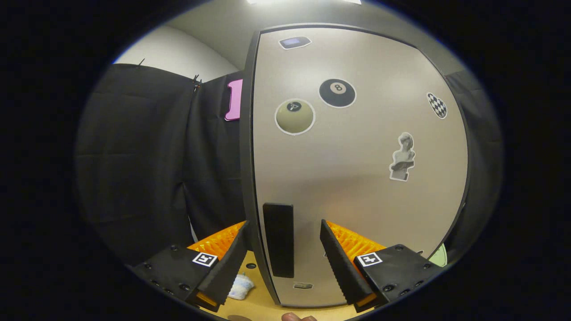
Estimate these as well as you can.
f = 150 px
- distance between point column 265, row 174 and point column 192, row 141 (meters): 0.83
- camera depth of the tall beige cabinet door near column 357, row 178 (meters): 0.14
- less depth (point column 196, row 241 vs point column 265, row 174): point column 265, row 174
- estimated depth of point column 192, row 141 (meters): 0.74
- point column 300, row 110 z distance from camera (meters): 0.15
